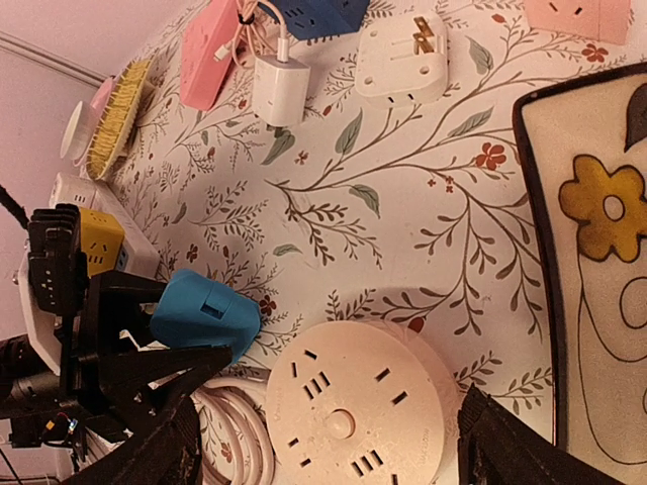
<question>Moving the center of a region of interest from the blue square adapter at (x=310, y=19) over to the small pink adapter at (x=212, y=29), is the horizontal move to the right or left?
Options: right | left</question>
<answer>left</answer>
<question>In this photo, which way should my eyes move to go from the plug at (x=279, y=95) to the white adapter at (x=402, y=63), left or right?
Options: right | left</question>
<answer>right</answer>
<question>Which direction, right or left, must x grow across the image so that the small pink adapter at (x=212, y=29) gets a smaller x than the blue square adapter at (x=310, y=19)?
Options: right | left</question>
<answer>right</answer>
<question>For a vector drawn from the plug to the white adapter at (x=402, y=63) in image coordinates, does its horizontal component point left or right?
Options: left | right</question>
<answer>right</answer>
<question>If the picture loses rows of pixels from its bottom, does the blue square adapter at (x=310, y=19) outlast the plug?
Options: no | yes</question>
<answer>yes</answer>
